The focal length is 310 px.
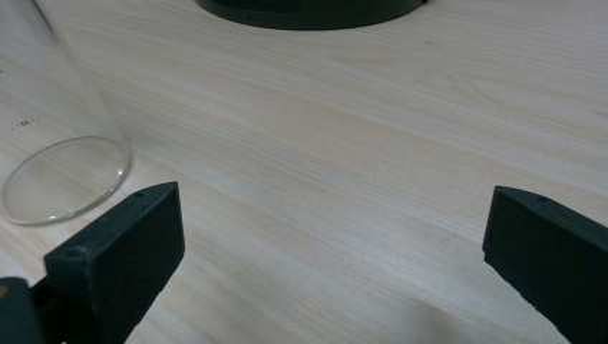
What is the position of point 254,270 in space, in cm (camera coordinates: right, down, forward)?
(-1.8, 3.6, 11.3)

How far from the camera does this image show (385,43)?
0.758 ft

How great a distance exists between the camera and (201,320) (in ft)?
0.331

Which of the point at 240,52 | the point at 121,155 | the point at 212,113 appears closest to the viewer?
the point at 121,155

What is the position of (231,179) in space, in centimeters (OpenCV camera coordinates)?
(-3.3, 0.4, 14.2)

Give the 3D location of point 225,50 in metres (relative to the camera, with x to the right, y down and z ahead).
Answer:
(-0.057, -0.088, 0.227)

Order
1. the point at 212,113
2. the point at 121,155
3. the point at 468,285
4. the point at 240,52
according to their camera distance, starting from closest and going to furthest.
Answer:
the point at 468,285 → the point at 121,155 → the point at 212,113 → the point at 240,52

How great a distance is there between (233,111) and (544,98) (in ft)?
0.599

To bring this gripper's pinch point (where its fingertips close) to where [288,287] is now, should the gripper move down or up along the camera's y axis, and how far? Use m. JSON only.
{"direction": "down", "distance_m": 0.034}

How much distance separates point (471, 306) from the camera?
103 millimetres

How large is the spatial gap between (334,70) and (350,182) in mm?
97

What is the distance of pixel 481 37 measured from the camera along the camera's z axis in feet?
0.777

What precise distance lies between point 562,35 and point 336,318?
28.0 cm

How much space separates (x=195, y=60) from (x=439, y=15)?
0.207m

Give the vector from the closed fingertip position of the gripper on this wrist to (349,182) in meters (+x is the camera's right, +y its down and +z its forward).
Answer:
(0.012, -0.002, 0.028)

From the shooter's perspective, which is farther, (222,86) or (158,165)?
(222,86)

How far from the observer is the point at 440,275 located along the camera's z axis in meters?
0.110

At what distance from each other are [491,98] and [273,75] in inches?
5.26

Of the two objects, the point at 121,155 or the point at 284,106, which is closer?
the point at 121,155

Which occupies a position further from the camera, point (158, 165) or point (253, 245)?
point (158, 165)

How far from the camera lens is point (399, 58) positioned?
0.711 ft

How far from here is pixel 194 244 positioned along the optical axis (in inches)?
4.74

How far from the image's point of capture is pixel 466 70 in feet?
0.670

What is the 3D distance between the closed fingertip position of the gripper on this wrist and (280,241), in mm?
28

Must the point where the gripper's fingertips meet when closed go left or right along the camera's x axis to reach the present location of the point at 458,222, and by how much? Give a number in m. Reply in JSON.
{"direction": "right", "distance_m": 0.054}

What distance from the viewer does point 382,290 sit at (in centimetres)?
10.7

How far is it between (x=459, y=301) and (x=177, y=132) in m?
0.149
